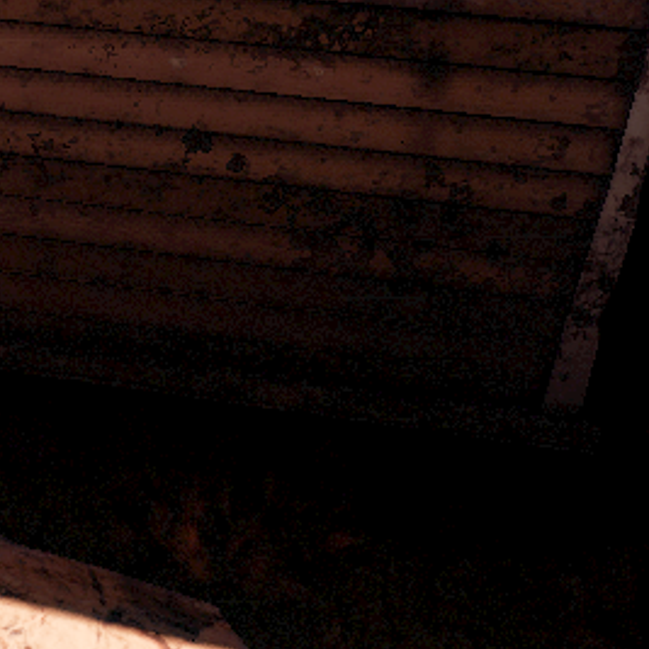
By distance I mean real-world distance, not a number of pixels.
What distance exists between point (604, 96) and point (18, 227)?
8.97 feet

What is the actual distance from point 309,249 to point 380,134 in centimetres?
65

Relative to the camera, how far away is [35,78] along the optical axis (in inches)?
128

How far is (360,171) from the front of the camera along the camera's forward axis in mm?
3572

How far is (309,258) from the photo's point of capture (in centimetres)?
379

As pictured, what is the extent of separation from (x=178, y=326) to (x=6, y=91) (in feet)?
4.76

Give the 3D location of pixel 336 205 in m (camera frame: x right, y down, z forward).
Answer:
(0.05, -0.57, 3.66)

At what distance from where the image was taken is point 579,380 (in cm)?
416

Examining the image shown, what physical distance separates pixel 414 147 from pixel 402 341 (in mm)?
1007

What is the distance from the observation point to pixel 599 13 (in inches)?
128

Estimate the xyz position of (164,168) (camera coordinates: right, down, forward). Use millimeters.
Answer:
(-747, -731, 3510)

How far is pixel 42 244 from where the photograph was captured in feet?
12.2

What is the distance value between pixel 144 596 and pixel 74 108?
2.07 m

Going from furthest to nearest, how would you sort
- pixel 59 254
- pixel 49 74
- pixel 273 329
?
pixel 273 329 > pixel 59 254 > pixel 49 74

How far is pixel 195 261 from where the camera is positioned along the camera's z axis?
379 cm

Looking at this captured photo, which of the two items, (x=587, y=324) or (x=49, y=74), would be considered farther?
(x=587, y=324)

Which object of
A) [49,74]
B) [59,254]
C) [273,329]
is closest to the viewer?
[49,74]

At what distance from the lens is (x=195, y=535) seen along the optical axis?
4.01 meters

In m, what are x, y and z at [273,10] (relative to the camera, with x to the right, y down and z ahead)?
(-0.21, -1.35, 3.17)

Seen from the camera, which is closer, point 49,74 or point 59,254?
point 49,74

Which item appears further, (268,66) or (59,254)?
(59,254)

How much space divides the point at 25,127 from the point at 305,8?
4.63 ft

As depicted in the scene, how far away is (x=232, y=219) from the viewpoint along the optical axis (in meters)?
3.66
